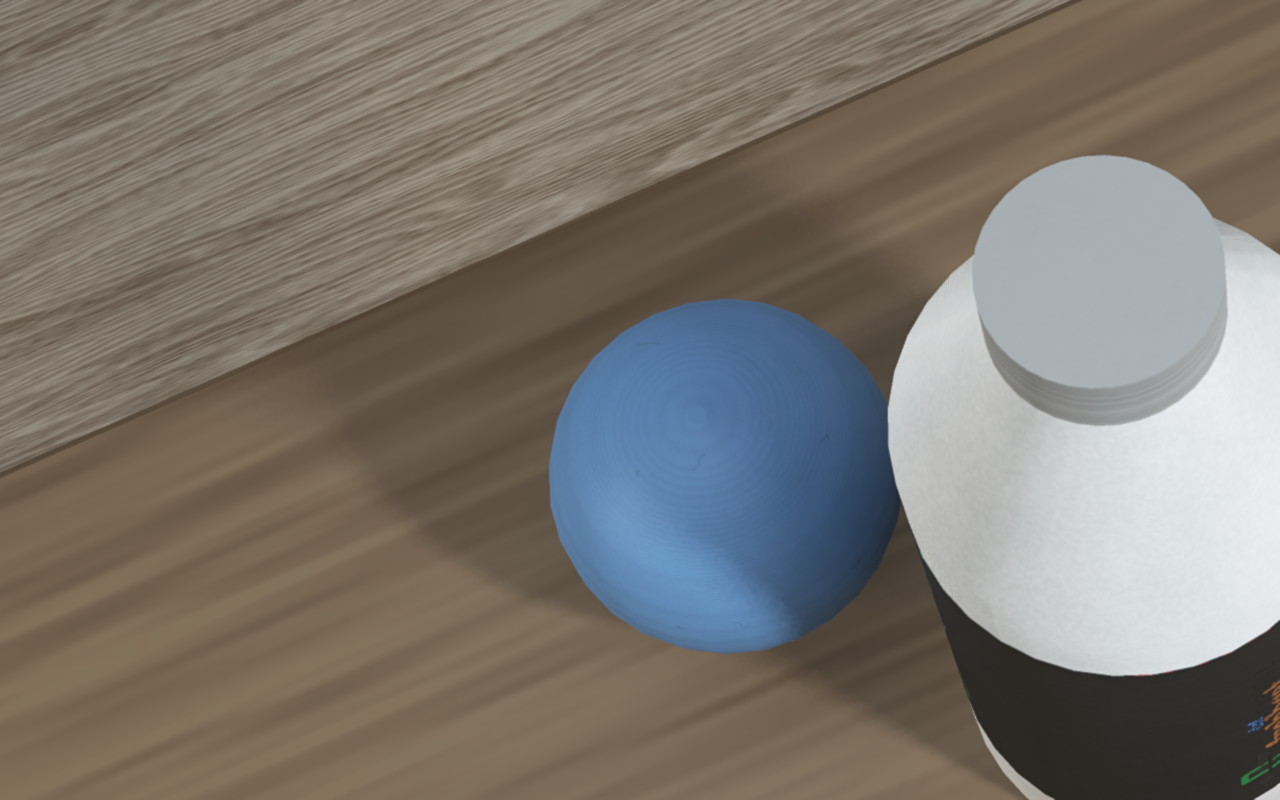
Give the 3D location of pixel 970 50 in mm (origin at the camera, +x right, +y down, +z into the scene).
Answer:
(58, -61, 618)

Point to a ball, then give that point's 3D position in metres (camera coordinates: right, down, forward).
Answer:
(724,476), at (0.013, 0.012, 0.539)

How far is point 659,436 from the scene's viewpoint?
21.35 inches

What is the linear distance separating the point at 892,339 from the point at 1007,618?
0.472 ft

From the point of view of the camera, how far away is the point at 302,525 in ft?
1.997

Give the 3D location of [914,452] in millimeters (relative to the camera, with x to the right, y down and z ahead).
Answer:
(36, 7, 464)

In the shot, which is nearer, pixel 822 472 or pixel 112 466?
pixel 822 472

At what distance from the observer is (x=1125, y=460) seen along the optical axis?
1.431 feet

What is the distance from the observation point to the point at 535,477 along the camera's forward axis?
60.4 cm

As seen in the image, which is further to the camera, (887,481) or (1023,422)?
(887,481)

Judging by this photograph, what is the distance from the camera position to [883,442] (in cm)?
55.4

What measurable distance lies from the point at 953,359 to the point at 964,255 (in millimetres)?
153

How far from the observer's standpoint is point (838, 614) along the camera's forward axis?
0.586 metres

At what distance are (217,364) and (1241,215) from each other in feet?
3.560

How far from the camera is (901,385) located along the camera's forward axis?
0.471 meters

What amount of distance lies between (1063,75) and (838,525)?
0.110 m

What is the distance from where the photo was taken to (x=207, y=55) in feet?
5.578

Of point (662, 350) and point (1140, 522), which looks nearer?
point (1140, 522)
